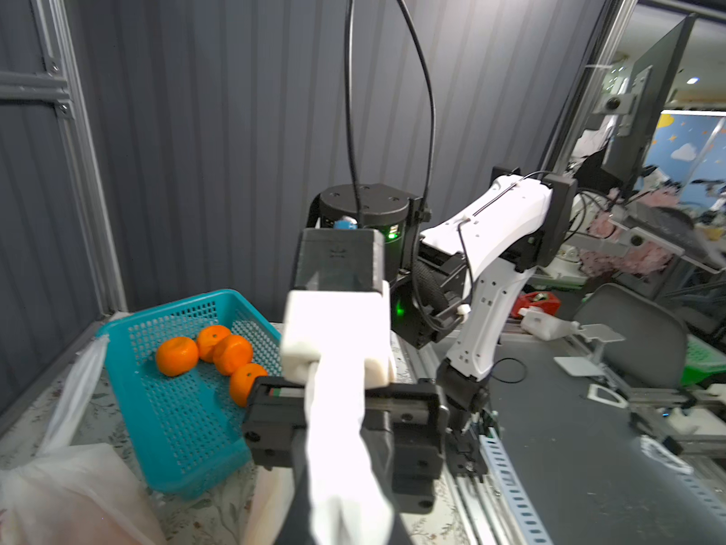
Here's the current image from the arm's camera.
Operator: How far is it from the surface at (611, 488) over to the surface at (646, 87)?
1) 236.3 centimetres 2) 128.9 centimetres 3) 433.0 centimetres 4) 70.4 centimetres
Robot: 4)
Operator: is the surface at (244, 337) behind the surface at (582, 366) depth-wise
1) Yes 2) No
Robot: 2)
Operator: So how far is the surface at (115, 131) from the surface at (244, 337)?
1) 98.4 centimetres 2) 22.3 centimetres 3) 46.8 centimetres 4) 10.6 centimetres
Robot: 3)
